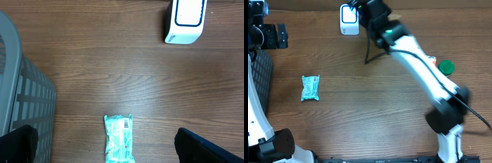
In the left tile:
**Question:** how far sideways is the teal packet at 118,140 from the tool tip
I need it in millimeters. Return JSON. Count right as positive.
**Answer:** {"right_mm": 37}

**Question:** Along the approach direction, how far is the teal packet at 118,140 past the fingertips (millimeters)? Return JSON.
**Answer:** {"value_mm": 206}

